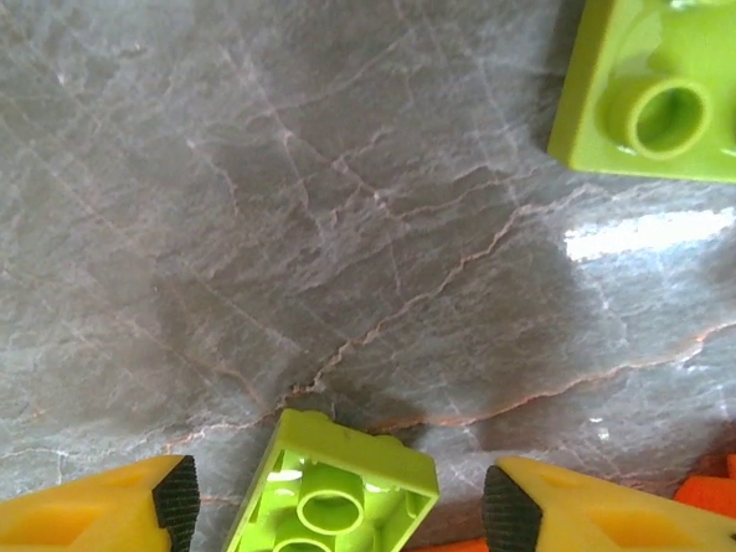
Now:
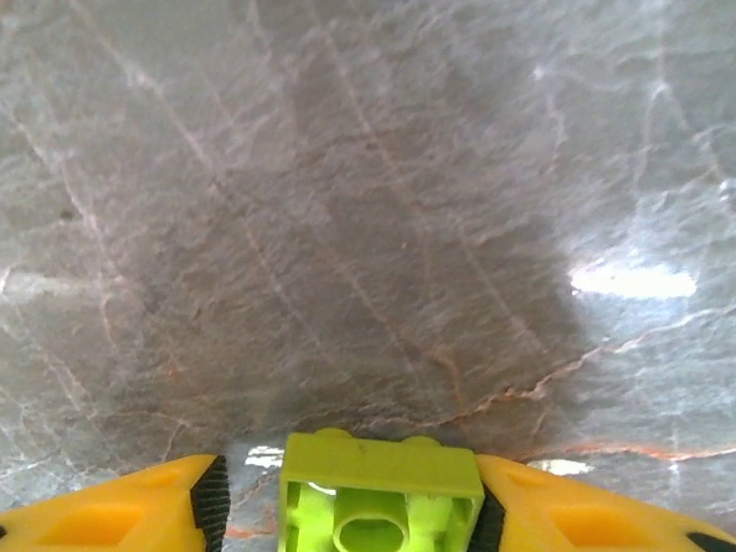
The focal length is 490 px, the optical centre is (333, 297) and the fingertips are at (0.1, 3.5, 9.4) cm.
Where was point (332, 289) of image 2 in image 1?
[121, 332]
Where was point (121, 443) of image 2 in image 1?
[23, 477]
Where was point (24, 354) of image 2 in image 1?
out of view
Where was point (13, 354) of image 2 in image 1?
out of view
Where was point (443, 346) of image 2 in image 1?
[224, 361]
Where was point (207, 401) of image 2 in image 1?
[72, 433]
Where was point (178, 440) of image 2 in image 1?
[64, 468]
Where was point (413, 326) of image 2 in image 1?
[194, 349]
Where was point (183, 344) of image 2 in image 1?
[34, 392]
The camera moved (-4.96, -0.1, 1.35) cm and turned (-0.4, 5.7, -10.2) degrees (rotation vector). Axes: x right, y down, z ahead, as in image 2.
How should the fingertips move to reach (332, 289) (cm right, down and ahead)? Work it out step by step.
Match in image 1: (121, 332)
Lens distortion: small
Without the rotation = (121, 332) rotated by (0.4, -5.7, 10.2) degrees = (58, 286)
Parallax in x = 58 - 332 = -274 px
Pixels from centre = 58 - 333 = -275 px
Depth = (focal length * move right - pixels from centre * move ahead) / parallax = (490 * (-4.96) - (-275) * 1.35) / (-274) = (-2430.4 - (-371.25)) / (-274) = -2059.15 / (-274) = 7.5 cm
Right of the camera = (x - centre x) * depth / focal length = (332 - 333) * 7.5 / 490 = 0.0 cm
Down from the camera = (y - centre y) * depth / focal length = (289 - 297) * 7.5 / 490 = -0.1 cm
From the fingertips = (right, down, depth) - fingertips = (0.0, -0.1, 7.5) - (0.1, 3.5, 9.4) = (-0.1, -3.6, -1.9) cm
Is that point where the fingertips would close? no
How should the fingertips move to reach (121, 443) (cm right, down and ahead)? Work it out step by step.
Match in image 1: (23, 477)
Lens distortion: small
Without the rotation = (23, 477) rotated by (0.4, -5.7, 10.2) degrees = (-79, 420)
Parallax in x = -79 - 121 = -200 px
Pixels from centre = -79 - 333 = -412 px
Depth = (focal length * move right - pixels from centre * move ahead) / parallax = (490 * (-4.96) - (-412) * 1.35) / (-200) = (-2430.4 - (-556.2)) / (-200) = -1874.2 / (-200) = 9.4 cm
Right of the camera = (x - centre x) * depth / focal length = (121 - 333) * 9.4 / 490 = -4.1 cm
Down from the camera = (y - centre y) * depth / focal length = (443 - 297) * 9.4 / 490 = 2.8 cm
From the fingertips = (right, down, depth) - fingertips = (-4.1, 2.8, 9.4) - (0.1, 3.5, 9.4) = (-4.2, -0.7, 0.0) cm
Is that point where the fingertips would close? maybe
